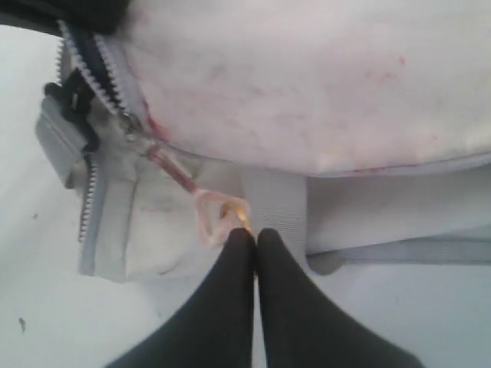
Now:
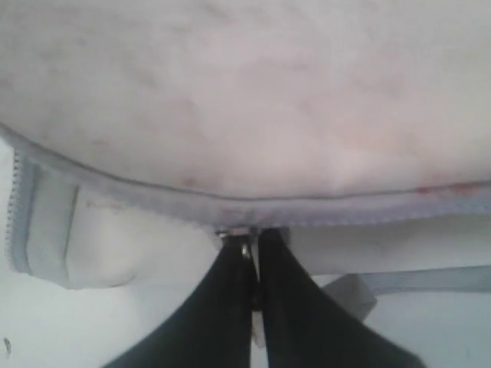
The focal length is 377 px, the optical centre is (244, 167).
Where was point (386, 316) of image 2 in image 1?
[339, 277]
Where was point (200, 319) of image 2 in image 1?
on the gripper
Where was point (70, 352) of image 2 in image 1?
[87, 326]
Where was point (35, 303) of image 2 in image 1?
[55, 287]
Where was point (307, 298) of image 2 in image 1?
on the gripper
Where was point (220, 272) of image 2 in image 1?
on the gripper
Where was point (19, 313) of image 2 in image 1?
[40, 296]
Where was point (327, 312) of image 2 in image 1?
on the gripper
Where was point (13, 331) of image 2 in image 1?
[33, 313]
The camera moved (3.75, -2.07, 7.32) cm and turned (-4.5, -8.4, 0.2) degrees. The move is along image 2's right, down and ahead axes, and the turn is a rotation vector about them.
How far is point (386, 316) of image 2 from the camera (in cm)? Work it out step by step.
Match in image 1: (339, 277)
Lens distortion: small
Without the rotation = (339, 277) rotated by (4.5, 8.4, -0.2) degrees = (398, 250)
Shift in y = 250 − 316 = -66 px
Pixels from centre = 250 − 167 = 83 px
Depth = (focal length × move down − pixels from centre × move ahead) ÷ shift = (377 × (-2.07) − 83 × 7.32) ÷ (-66) = (-780.39 − 607.56) ÷ (-66) = -1387.95 ÷ (-66) = 21.0 cm
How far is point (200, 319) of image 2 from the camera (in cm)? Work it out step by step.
Match in image 1: it moves with the camera, so can't triangulate
Estimated depth ≈ 7.2 cm
